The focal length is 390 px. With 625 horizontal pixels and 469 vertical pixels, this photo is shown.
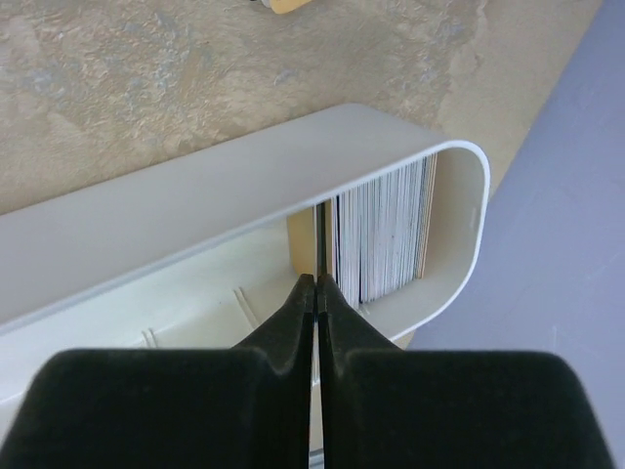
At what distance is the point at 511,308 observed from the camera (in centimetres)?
33.1

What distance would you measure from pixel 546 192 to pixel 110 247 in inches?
12.79

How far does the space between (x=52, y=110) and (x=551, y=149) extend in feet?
1.13

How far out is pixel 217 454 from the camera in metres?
0.03

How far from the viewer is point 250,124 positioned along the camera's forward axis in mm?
190

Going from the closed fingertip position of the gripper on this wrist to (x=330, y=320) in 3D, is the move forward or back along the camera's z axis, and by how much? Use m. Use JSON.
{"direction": "back", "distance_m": 0.055}

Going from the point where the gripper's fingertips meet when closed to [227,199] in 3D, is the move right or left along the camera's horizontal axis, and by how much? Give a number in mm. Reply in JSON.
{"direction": "left", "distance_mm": 32}

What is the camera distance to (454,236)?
0.20 m

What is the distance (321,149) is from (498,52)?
0.547ft

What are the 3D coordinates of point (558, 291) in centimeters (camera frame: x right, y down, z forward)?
(19.1, 4.1, 30.3)

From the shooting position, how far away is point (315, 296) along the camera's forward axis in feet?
0.38

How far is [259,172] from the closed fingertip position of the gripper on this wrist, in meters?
0.05

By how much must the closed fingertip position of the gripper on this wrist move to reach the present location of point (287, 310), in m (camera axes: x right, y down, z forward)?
(-0.007, 0.003, -0.046)

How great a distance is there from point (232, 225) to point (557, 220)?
28.9cm

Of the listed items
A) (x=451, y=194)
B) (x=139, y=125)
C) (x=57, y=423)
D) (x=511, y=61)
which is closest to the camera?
(x=57, y=423)

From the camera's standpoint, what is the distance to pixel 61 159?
15.7 cm

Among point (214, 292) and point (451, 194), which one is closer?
point (451, 194)

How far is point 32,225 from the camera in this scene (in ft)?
0.47

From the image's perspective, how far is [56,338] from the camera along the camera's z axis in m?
0.19

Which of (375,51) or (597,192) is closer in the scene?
(375,51)

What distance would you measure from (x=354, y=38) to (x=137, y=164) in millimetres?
123

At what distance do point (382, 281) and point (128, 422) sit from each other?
19.0 centimetres

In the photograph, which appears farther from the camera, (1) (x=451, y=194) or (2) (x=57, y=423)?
(1) (x=451, y=194)

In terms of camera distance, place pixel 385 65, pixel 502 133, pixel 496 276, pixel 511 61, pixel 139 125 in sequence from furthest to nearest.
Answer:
1. pixel 496 276
2. pixel 502 133
3. pixel 511 61
4. pixel 385 65
5. pixel 139 125

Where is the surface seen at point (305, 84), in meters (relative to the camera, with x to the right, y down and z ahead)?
(-0.007, -0.078, 0.193)

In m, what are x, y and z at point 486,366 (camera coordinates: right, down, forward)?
(0.015, 0.011, 0.033)

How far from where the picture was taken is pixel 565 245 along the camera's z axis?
30.2cm
